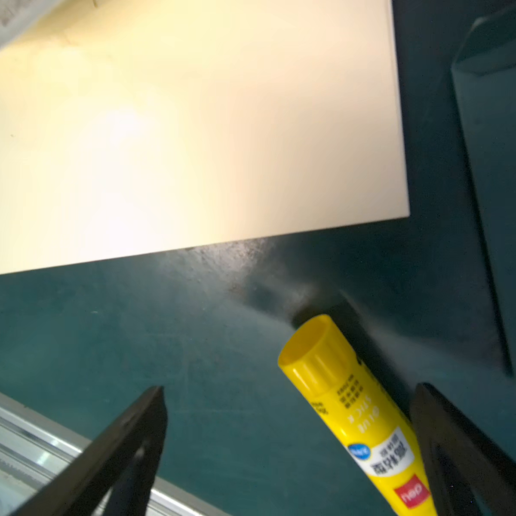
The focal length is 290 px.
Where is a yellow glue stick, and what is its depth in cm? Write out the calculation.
Pixel: (320, 364)
Edge pixels: (340, 441), (393, 401)
Size in pixels = √((393 − 340)² + (441 − 401)²) = 66 px
True size ≈ 2.5 cm
Depth = focal length × true size ÷ size in pixels = 290 × 2.5 ÷ 66 = 11.0 cm
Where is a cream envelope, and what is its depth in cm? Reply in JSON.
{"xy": [162, 124], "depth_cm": 11.1}
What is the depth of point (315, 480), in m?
0.151
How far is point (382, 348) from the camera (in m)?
0.121
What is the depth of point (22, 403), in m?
0.192
